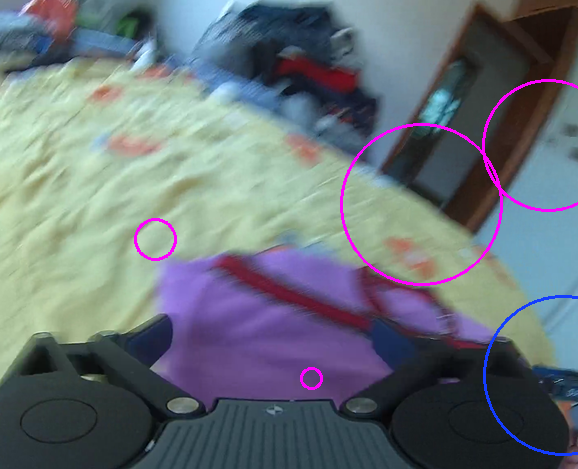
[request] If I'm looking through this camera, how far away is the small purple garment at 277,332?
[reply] Approximately 20.9 centimeters.
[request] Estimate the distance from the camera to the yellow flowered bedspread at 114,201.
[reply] I'd estimate 23.9 centimeters.
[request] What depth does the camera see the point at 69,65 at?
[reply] 39.1 centimeters from the camera.
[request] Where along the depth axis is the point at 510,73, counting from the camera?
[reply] The point at 510,73 sits about 210.8 centimeters away.
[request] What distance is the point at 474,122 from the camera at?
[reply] Depth: 322.8 centimeters.
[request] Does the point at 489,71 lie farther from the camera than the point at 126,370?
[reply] Yep.
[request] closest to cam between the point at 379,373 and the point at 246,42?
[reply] The nearer one is the point at 379,373.
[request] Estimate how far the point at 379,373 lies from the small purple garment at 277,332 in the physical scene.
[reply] It comes to 8.7 centimeters.
